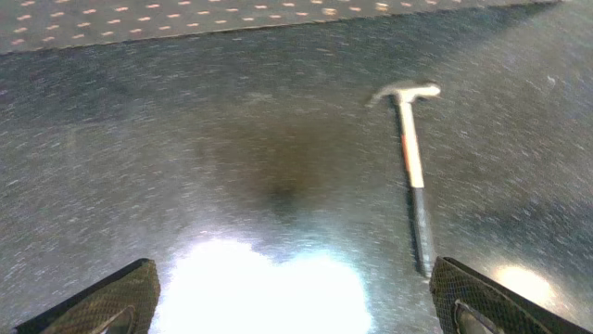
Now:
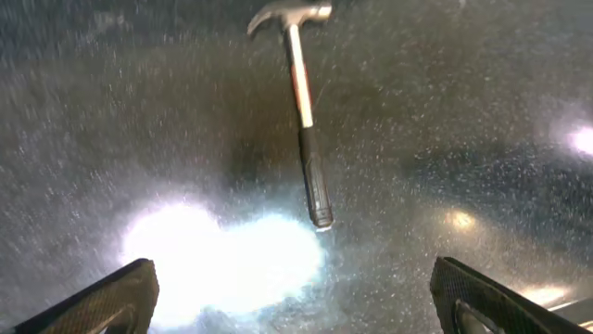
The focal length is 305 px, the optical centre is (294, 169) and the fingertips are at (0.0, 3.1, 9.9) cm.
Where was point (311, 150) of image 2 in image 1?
[420, 207]
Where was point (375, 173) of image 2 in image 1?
[476, 230]
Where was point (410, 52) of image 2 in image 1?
[505, 123]
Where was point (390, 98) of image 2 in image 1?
[488, 163]
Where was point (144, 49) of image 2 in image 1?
[281, 118]
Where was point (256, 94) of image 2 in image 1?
[370, 157]
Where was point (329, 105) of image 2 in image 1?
[433, 168]
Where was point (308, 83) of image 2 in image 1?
[418, 150]
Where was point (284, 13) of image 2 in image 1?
[398, 93]
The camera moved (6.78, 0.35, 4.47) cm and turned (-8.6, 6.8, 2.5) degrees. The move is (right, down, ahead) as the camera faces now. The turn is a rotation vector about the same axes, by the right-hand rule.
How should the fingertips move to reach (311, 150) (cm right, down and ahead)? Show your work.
Same point in image 1: (420, 207)
Lens distortion: small
With the camera's turn undone = (420, 207) rotated by (8.6, -6.8, -2.5) degrees = (379, 156)
Disparity in x = 379 - 311 = 68 px
Pixels from centre = 379 - 294 = 85 px
Depth = (focal length * move right - pixels from centre * move ahead) / disparity = (305 * 6.78 - 85 * 4.47) / 68 = (2067.9 - 379.95) / 68 = 1687.95 / 68 = 24.8 cm
Right of the camera = (x - centre x) * depth / focal length = (311 - 294) * 24.8 / 305 = 1.4 cm
Down from the camera = (y - centre y) * depth / focal length = (150 - 169) * 24.8 / 305 = -1.5 cm
From the fingertips = (right, down, depth) - fingertips = (1.4, -1.5, 24.8) - (0.0, 3.1, 9.9) = (1.4, -4.6, 14.9) cm
If I closed now, would that point be between the fingertips? no
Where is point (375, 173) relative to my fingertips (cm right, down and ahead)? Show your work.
Same point in image 1: (476, 230)
Lens distortion: small
With the camera's turn undone = (476, 230) rotated by (8.6, -6.8, -2.5) degrees = (429, 175)
Disparity in x = 429 - 375 = 54 px
Pixels from centre = 429 - 294 = 135 px
Depth = (focal length * move right - pixels from centre * move ahead) / disparity = (305 * 6.78 - 135 * 4.47) / 54 = (2067.9 - 603.45) / 54 = 1464.45 / 54 = 27.1 cm
Right of the camera = (x - centre x) * depth / focal length = (375 - 294) * 27.1 / 305 = 7.2 cm
Down from the camera = (y - centre y) * depth / focal length = (173 - 169) * 27.1 / 305 = 0.4 cm
From the fingertips = (right, down, depth) - fingertips = (7.2, 0.4, 27.1) - (0.0, 3.1, 9.9) = (7.2, -2.7, 17.2) cm
If I closed now, would that point be between the fingertips? no
